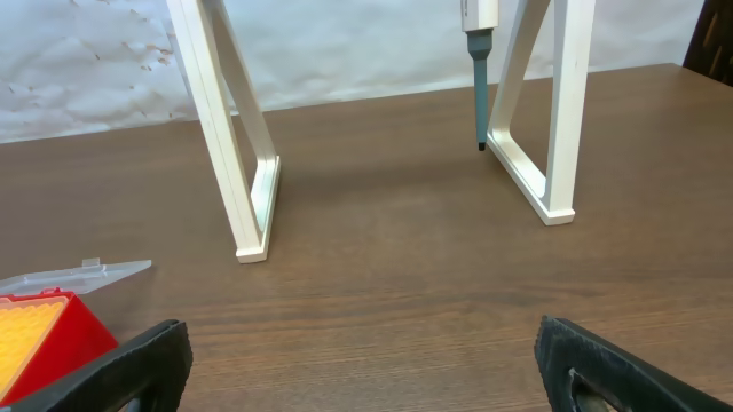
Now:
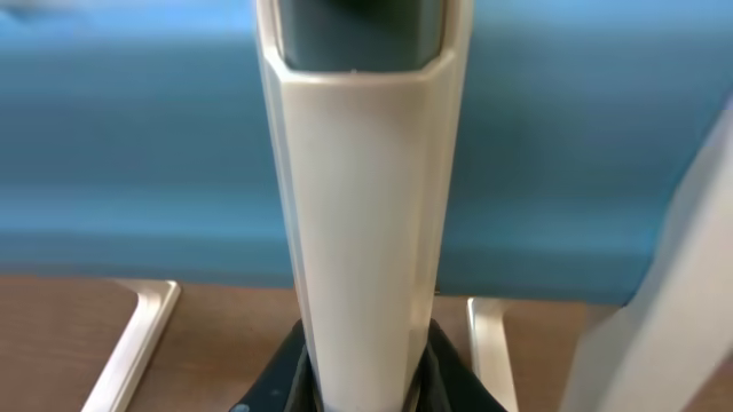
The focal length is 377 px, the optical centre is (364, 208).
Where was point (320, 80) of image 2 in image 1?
out of view
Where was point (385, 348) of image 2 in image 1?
out of view
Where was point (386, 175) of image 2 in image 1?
out of view
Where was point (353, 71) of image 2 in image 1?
out of view
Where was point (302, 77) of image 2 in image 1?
out of view
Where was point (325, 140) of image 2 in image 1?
out of view
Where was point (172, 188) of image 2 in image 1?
out of view
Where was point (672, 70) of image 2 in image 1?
out of view
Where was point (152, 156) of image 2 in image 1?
out of view
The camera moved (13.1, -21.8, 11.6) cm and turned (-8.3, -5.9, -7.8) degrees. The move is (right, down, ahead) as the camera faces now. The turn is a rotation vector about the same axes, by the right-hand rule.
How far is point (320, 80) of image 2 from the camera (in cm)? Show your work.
In image 1: out of view, so can't triangulate
Depth by eye ≈ 4.4 cm
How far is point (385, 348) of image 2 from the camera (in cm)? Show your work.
In image 1: out of view, so can't triangulate
Depth by eye ≈ 6.7 cm
